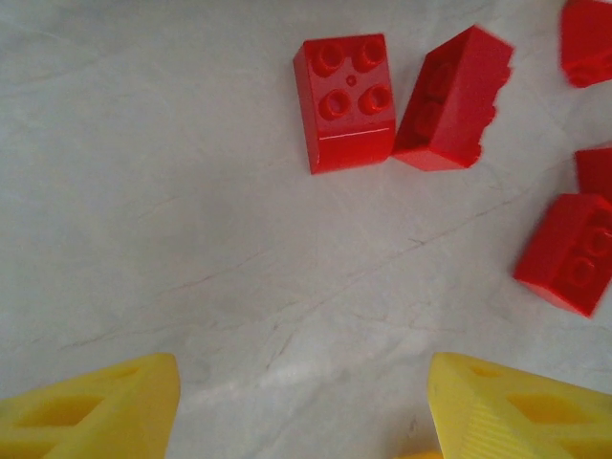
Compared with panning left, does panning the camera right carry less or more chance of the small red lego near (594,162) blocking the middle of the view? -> more
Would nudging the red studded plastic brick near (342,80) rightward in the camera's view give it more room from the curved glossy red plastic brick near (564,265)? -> no
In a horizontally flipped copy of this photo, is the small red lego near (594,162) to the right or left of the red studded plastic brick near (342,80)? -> left
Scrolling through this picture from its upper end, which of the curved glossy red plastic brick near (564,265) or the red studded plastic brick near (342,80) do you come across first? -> the red studded plastic brick
